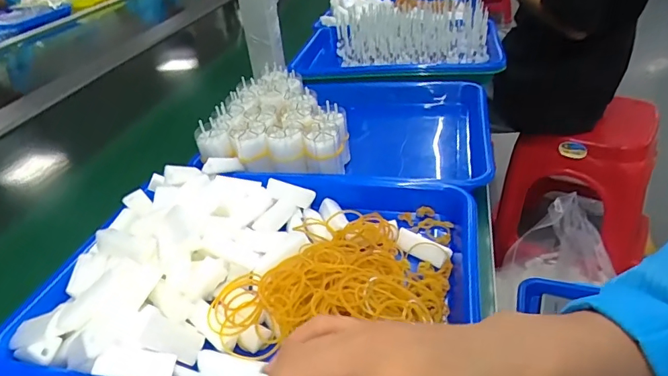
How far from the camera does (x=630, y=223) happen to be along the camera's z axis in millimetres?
1202

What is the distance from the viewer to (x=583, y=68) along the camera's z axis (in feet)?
3.906

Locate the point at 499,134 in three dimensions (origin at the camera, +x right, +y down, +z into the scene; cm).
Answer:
(44.3, -14.3, 122.7)

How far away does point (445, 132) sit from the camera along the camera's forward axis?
0.589 metres

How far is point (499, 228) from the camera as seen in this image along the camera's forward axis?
1.288 meters

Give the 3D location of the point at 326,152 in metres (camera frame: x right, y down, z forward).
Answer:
(-0.008, -0.036, 0.467)

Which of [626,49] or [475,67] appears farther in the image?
[626,49]

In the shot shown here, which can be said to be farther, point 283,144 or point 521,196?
point 521,196

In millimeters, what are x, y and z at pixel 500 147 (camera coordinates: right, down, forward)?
(444, -109, 1226)

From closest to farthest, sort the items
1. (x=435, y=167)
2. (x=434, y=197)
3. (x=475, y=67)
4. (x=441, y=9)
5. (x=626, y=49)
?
(x=434, y=197), (x=435, y=167), (x=475, y=67), (x=441, y=9), (x=626, y=49)

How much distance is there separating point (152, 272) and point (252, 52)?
0.446 m

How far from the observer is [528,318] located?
0.253 meters

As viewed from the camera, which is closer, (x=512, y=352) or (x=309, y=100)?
(x=512, y=352)

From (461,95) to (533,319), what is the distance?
1.470 ft

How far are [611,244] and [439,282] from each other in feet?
3.532

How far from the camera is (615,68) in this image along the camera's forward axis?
1242 mm

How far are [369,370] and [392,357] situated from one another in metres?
0.013

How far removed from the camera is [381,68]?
2.333 feet

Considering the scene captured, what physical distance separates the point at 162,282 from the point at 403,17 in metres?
0.753

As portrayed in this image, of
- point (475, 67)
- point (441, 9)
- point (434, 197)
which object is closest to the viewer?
point (434, 197)

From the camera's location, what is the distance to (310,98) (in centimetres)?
55.2

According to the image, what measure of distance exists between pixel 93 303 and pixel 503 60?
0.645 metres

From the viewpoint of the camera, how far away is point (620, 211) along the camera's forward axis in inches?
46.49
